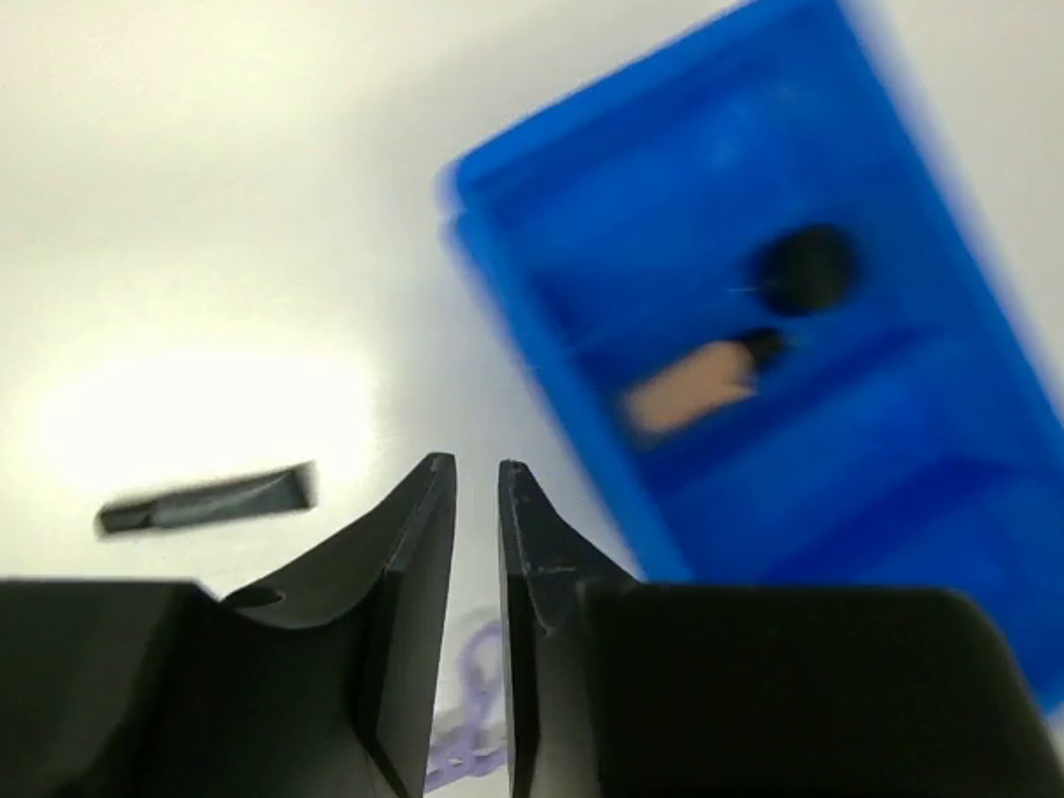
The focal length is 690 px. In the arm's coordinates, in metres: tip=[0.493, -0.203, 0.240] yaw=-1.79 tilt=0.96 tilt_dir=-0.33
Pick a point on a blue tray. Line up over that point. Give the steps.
Blue tray: at (894, 457)
Going straight down, the gripper lands at: (429, 452)
Gap right in the image ≈ 0.257 m
Gap up in the image ≈ -0.001 m
Image right, in the arm's axes = (cos(yaw), sin(yaw)) = (cos(-1.79), sin(-1.79)) = (-0.217, -0.976)
Image up, in the arm's axes = (-sin(yaw), cos(yaw)) = (0.976, -0.217)
Move = gap right · image right + gap up · image up = 0.257 · (-0.217, -0.976) + (-0.001) · (0.976, -0.217) = (-0.057, -0.251) m
Goal = tip + move = (0.493, -0.203) + (-0.057, -0.251) = (0.436, -0.454) m
Distance to move = √((-0.057)² + (-0.251)²) = 0.257 m
Lined up before moving (within 0.02 m)? 0.257 ≥ 0.02, so no
